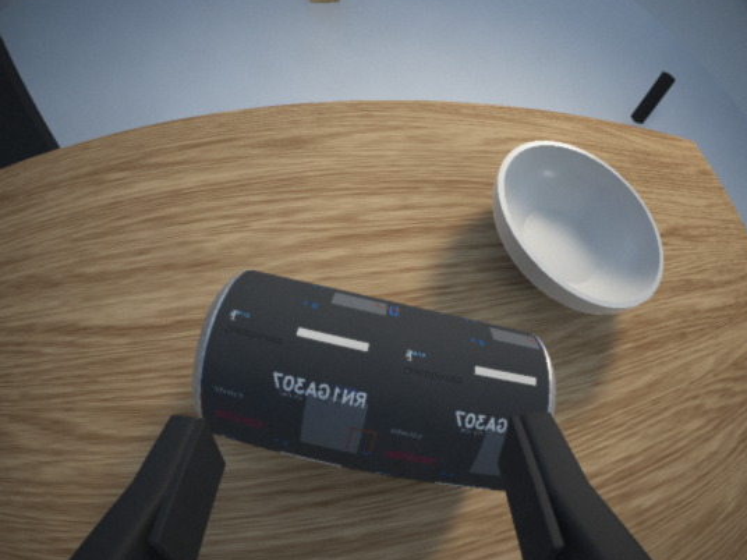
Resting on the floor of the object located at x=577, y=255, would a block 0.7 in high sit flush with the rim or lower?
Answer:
Yes
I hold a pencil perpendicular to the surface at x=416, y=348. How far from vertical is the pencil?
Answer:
12 deg
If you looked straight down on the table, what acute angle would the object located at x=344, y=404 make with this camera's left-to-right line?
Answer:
11 deg
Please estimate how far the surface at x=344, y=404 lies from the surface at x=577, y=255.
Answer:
7.3 in
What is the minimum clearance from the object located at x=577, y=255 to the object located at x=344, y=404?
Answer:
1.4 in
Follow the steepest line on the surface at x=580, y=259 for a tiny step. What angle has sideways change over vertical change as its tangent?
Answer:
90 deg
